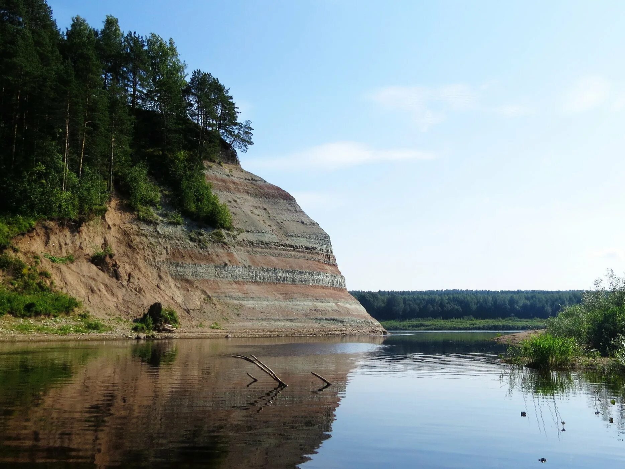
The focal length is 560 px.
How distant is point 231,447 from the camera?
11050mm

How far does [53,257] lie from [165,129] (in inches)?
1126

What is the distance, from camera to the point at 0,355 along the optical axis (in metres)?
29.5

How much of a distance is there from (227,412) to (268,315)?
5400 centimetres

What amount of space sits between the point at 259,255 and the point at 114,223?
68.5 feet

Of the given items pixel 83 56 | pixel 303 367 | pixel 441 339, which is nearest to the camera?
pixel 303 367

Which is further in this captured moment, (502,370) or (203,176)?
(203,176)

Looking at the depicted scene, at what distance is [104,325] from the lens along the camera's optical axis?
5037 centimetres

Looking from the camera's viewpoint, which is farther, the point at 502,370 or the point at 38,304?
the point at 38,304

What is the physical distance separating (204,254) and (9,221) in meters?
23.1

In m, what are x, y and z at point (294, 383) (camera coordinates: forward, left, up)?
(21.67, 0.68, -5.71)

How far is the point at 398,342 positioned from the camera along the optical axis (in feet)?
210

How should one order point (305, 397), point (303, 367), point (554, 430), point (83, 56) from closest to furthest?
point (554, 430) < point (305, 397) < point (303, 367) < point (83, 56)

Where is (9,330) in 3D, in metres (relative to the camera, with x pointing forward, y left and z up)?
(42.40, 22.55, -7.11)

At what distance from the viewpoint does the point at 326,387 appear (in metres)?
20.9

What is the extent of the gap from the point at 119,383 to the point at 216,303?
1778 inches

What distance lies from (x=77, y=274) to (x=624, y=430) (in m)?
50.0

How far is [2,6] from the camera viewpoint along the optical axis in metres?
68.3

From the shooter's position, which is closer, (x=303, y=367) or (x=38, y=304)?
(x=303, y=367)

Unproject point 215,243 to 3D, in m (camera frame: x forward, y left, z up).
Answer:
(71.27, 12.23, -1.18)

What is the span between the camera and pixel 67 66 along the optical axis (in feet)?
188

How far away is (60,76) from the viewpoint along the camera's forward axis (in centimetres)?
5471

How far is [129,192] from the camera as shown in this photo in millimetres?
66041
